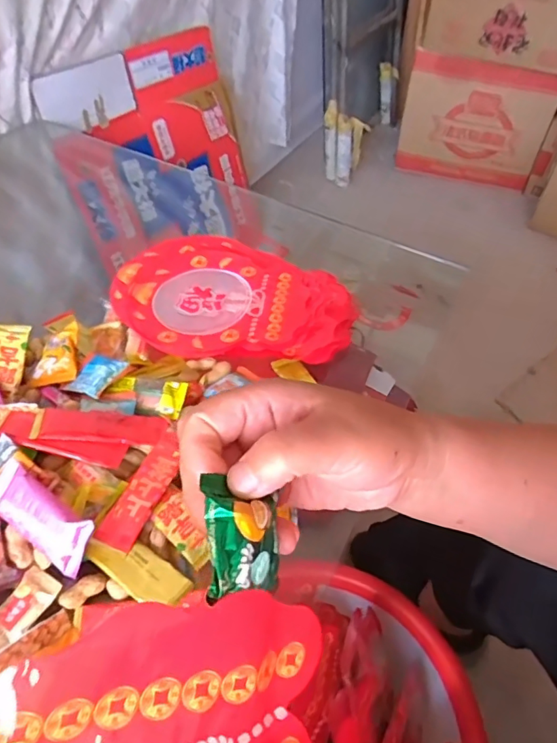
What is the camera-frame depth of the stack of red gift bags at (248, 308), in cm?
58.8
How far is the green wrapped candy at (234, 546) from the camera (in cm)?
20.0
